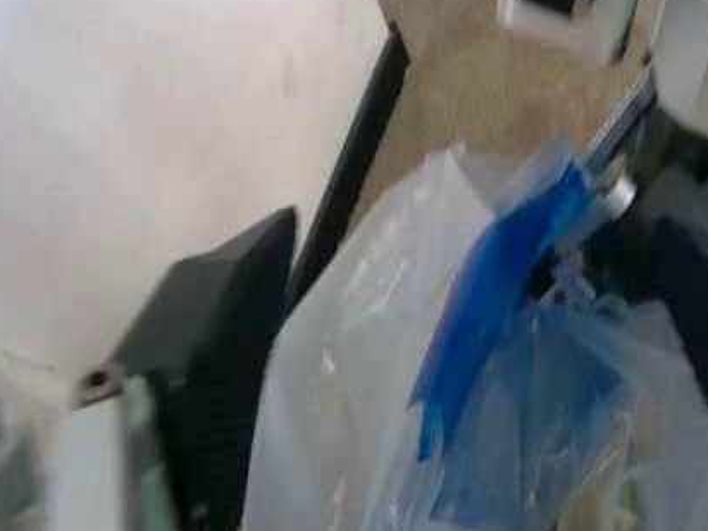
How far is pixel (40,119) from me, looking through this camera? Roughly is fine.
40 centimeters.
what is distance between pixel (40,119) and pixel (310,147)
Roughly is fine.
28 centimeters.
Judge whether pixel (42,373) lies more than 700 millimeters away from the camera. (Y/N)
N.
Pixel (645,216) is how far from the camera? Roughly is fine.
15 centimeters.
